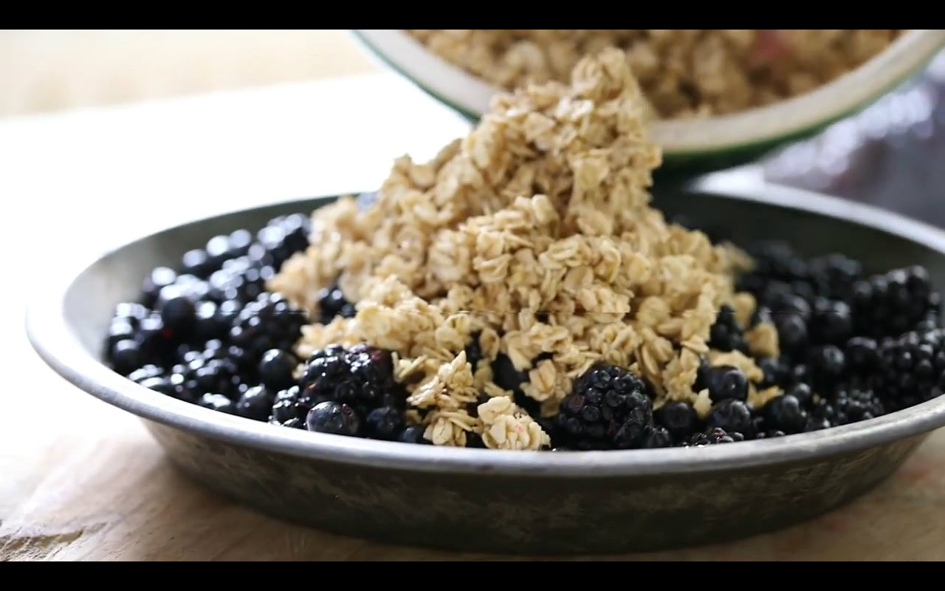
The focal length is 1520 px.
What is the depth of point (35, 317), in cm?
38.2
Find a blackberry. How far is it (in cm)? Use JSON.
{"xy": [351, 379], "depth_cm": 35.4}
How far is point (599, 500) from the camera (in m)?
0.322
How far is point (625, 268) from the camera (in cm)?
37.8
